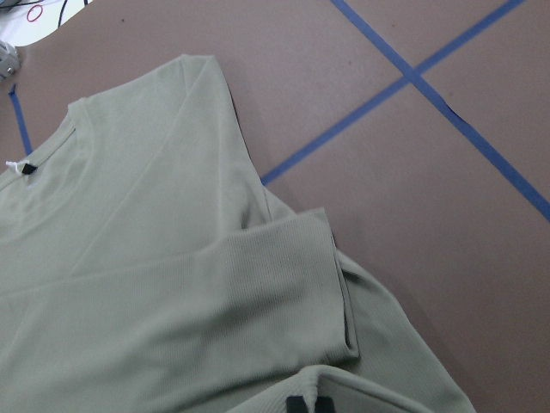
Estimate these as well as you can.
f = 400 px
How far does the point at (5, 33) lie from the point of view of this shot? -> 31.4 in.
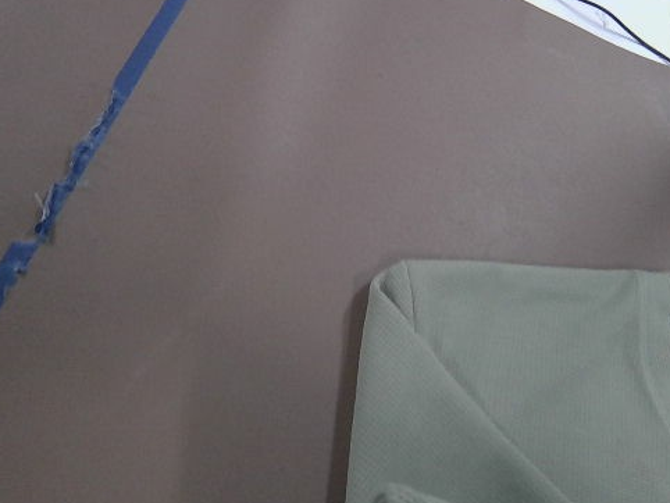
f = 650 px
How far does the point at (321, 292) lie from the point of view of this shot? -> 12.0 in.
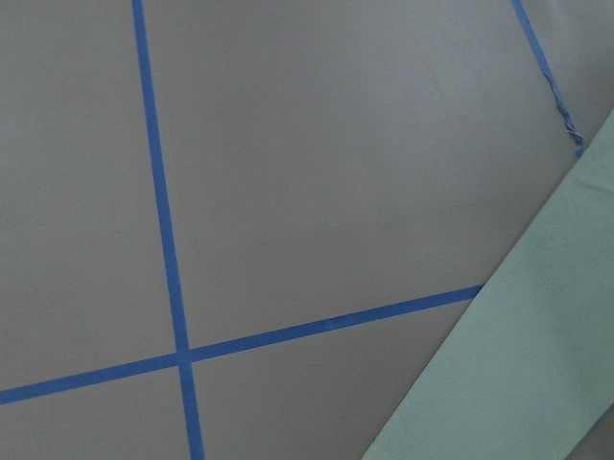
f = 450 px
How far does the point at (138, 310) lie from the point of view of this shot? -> 14.2 in.
